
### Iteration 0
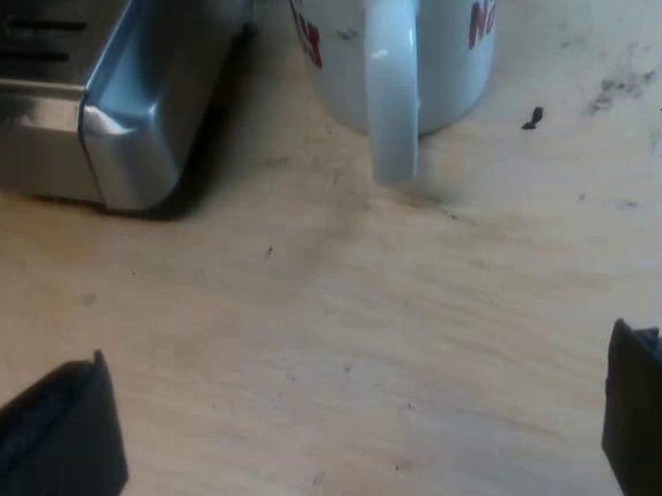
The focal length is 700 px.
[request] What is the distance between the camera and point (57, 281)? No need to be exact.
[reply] 0.29 m

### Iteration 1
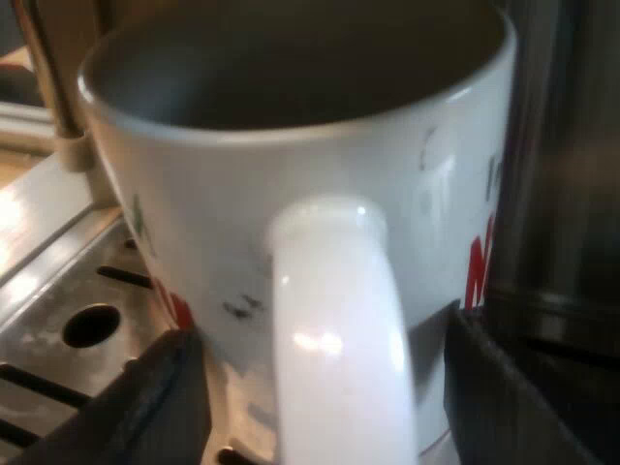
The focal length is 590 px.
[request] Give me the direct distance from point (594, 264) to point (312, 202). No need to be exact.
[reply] 0.12 m

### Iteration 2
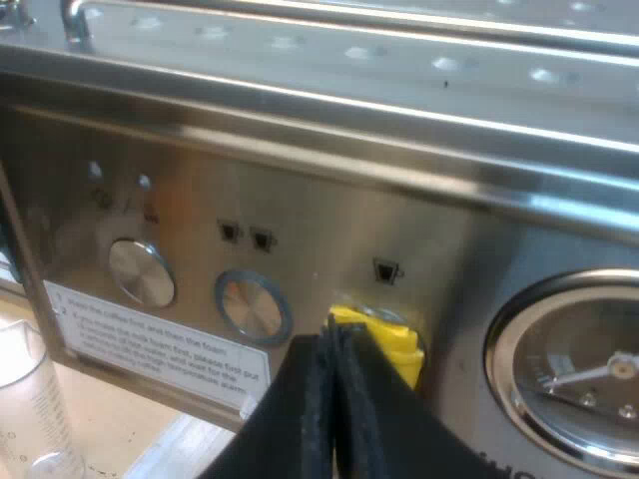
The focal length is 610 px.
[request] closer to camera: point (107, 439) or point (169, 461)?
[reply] point (169, 461)
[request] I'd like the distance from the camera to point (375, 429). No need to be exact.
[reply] 0.08 m

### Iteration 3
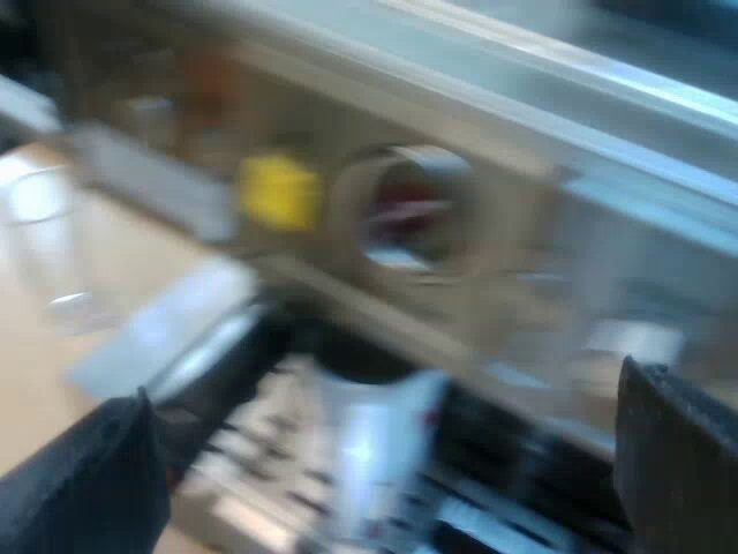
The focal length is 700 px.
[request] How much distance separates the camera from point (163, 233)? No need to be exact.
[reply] 0.60 m
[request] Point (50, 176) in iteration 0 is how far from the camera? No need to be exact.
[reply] 0.28 m
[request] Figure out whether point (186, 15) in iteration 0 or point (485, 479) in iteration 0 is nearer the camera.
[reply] point (485, 479) in iteration 0
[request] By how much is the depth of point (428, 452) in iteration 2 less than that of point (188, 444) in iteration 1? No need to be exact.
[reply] 0.03 m
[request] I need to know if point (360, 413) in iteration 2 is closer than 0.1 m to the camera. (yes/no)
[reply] yes
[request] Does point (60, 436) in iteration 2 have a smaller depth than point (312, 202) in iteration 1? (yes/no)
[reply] no
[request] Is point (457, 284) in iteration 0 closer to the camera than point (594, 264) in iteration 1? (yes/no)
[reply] no
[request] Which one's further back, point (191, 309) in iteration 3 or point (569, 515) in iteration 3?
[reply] point (191, 309) in iteration 3
